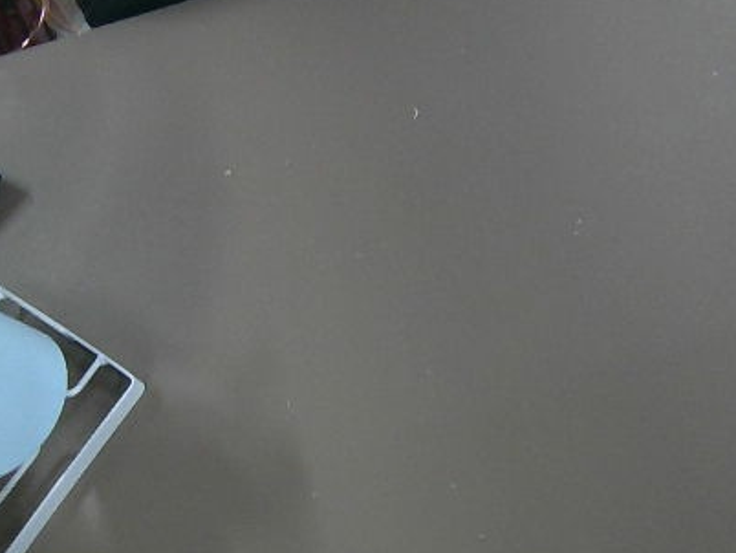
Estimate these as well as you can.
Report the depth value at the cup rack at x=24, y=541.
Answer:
459 mm
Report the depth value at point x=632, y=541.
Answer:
411 mm
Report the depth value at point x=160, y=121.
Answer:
557 mm
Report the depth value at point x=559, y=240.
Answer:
483 mm
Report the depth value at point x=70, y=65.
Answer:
585 mm
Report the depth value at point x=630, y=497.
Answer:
420 mm
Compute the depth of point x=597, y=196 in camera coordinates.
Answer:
489 mm
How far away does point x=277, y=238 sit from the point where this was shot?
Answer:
511 mm
